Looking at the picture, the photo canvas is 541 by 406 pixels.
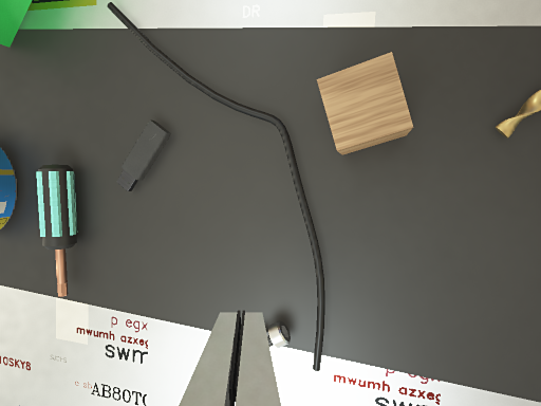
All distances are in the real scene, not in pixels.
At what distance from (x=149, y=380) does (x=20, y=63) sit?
0.268 m

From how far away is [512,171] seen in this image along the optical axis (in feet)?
0.689

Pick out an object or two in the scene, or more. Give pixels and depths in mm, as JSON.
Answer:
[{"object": "block", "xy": [366, 105], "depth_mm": 191}, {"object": "screwdriver", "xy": [57, 215], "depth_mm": 268}]

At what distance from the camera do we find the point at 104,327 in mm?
291

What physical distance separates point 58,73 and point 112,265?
0.154 m

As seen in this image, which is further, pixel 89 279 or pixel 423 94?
pixel 89 279

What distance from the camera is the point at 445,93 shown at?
8.52 inches

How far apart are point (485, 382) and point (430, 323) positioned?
4.5 centimetres

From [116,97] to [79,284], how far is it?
14.9cm

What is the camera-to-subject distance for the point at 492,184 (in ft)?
0.699

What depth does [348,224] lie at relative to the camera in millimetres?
236

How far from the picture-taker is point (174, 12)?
25.8 centimetres

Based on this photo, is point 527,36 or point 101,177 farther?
point 101,177

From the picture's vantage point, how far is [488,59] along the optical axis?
210 mm

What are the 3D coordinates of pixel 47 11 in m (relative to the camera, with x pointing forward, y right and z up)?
(0.285, -0.172, 0.147)

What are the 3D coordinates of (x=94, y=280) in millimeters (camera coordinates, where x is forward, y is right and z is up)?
(290, -138, -61)

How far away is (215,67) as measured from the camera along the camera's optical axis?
252 millimetres
